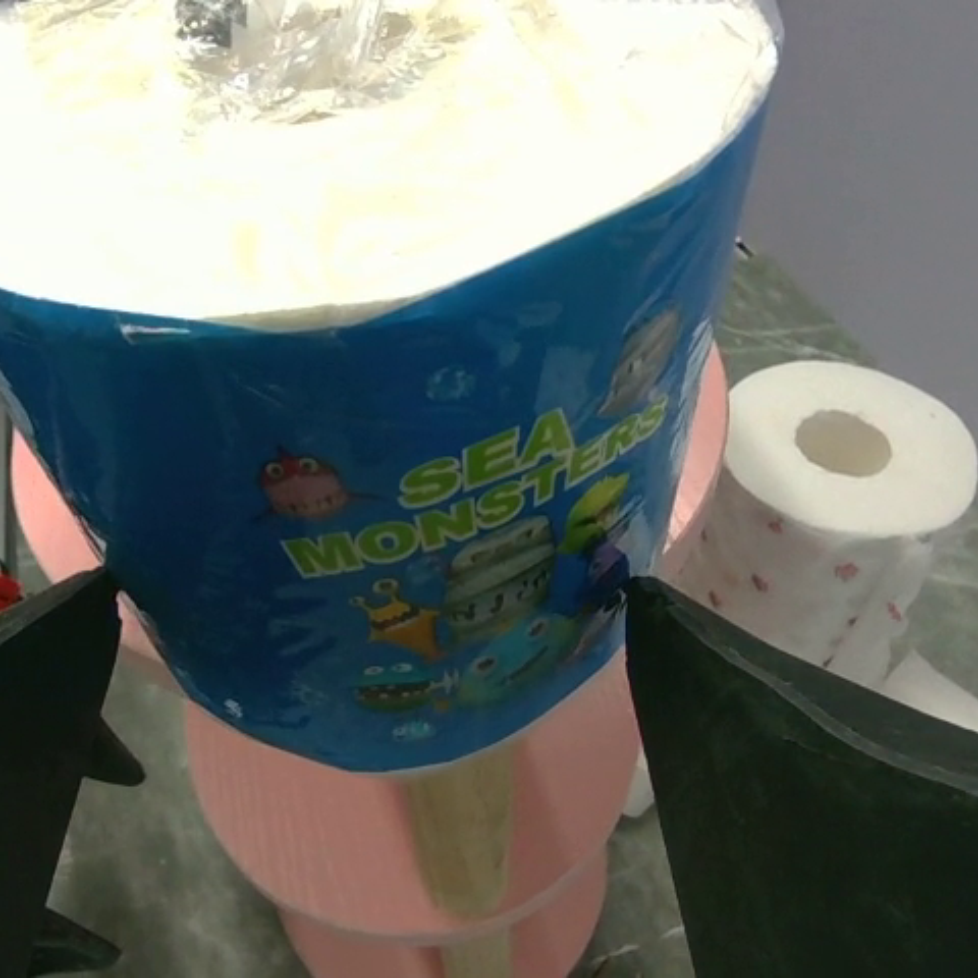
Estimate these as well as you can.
Query: For a time-of-flight sensor at the lens, would the blue-wrapped paper towel roll at (343, 357) or the plain white roll at (848, 479) return its echo later? Answer the plain white roll at (848, 479) or the blue-wrapped paper towel roll at (343, 357).
Result: The plain white roll
Query: To grab the blue-wrapped paper towel roll at (343, 357) from the side while staying clear of the plain white roll at (848, 479), approach from its left or right side, camera's view?
Result: Left
Query: If only the gripper can be moved, which way, left or right, should it go in the camera image to line up with the plain white roll at (848, 479)?
Result: Right
Query: If a ripple spread out evenly in all directions from the camera, which object would it pass second, the blue-wrapped paper towel roll at (343, 357) or the plain white roll at (848, 479)?
Result: The plain white roll
